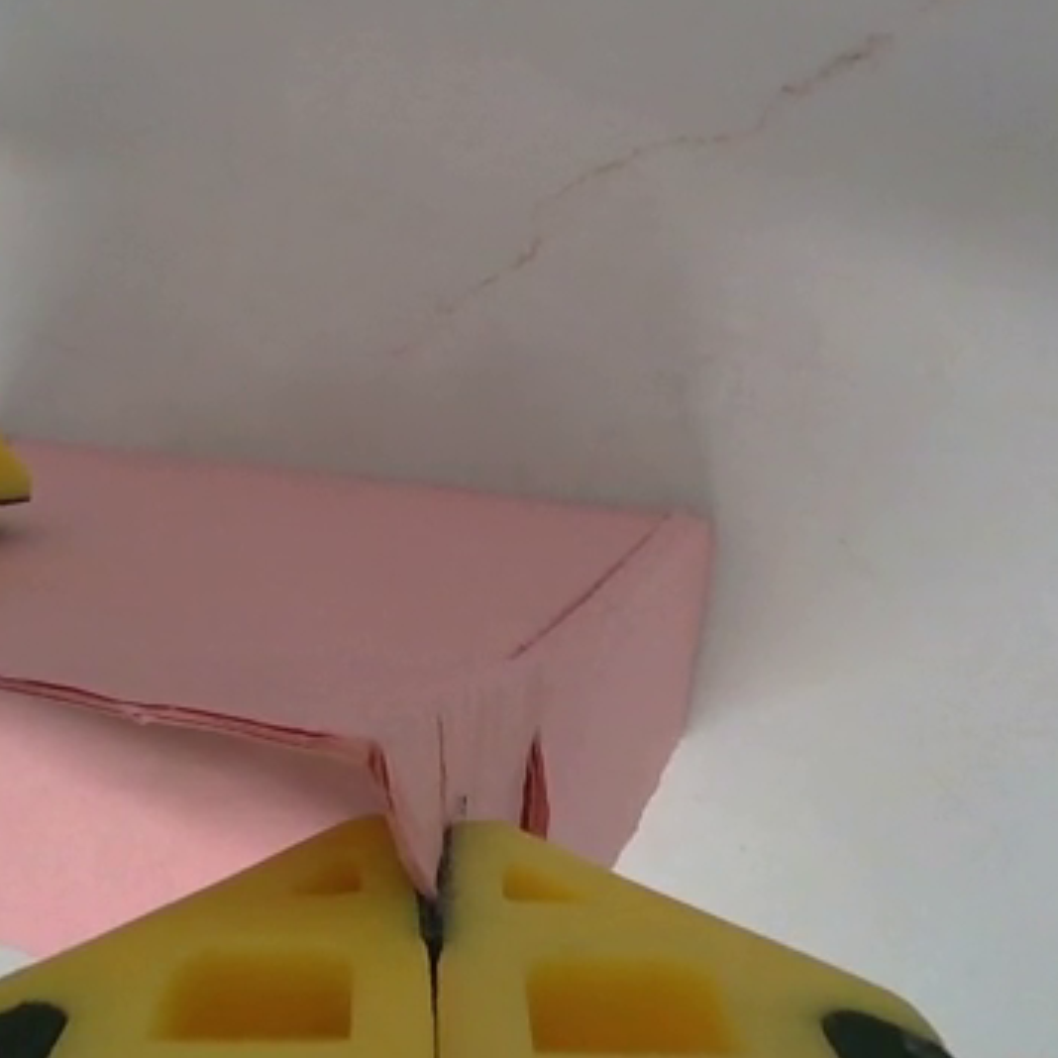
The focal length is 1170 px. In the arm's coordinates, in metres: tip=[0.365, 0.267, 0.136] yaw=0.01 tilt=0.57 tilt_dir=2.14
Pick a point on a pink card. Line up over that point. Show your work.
Pink card: at (31, 723)
Going straight down, the gripper lands at: (569, 748)
Offset right in the image: about -0.043 m
Offset up in the image: about 0.008 m
Image right, in the arm's axes = (cos(yaw), sin(yaw)) = (cos(0.01), sin(0.01)) = (1.000, 0.010)
Image up, in the arm's axes = (-sin(yaw), cos(yaw)) = (-0.010, 1.000)
Move = offset right * image right + offset up * image up = -0.043 * (1.000, 0.010) + 0.008 * (-0.010, 1.000) = (-0.043, 0.008) m
Goal = tip + move = (0.365, 0.267) + (-0.043, 0.008) = (0.322, 0.275) m
Distance to move = sqrt((-0.043)^2 + 0.008^2) = 0.044 m
Lined up before moving (within 0.02 m)? 0.044 >= 0.02, so no
